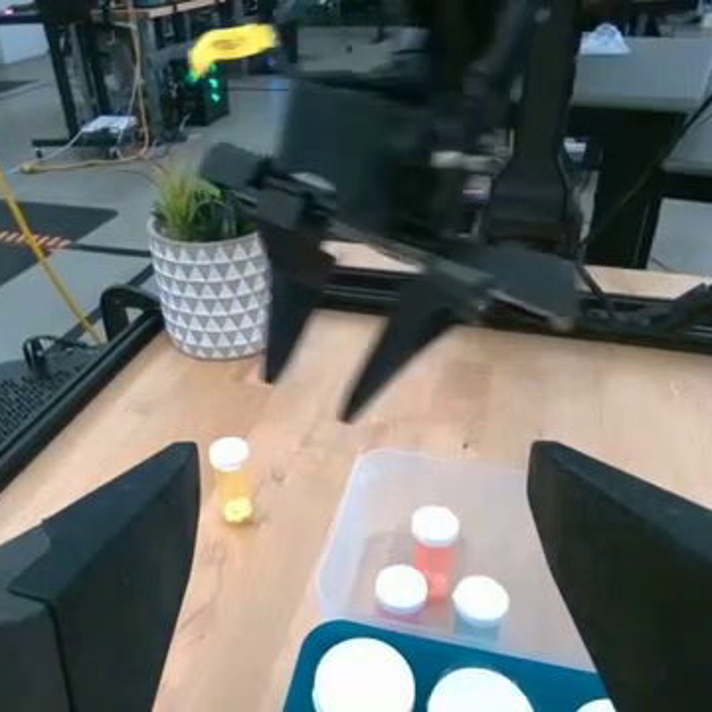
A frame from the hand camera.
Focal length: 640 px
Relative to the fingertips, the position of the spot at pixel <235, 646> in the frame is lower.
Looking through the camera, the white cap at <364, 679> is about 285 mm away.
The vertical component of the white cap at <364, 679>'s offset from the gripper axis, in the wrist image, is 175 mm down.
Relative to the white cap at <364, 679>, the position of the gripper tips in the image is higher.
